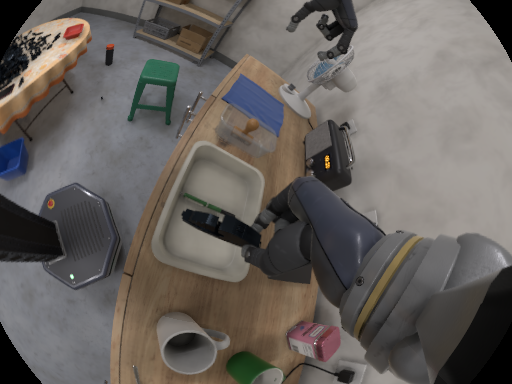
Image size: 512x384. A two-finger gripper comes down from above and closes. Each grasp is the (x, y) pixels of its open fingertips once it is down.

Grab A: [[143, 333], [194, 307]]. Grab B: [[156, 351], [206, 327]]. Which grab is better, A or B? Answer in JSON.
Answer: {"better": "B", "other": "slips"}

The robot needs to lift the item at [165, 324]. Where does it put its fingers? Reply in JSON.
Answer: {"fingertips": [[157, 351], [209, 333]]}

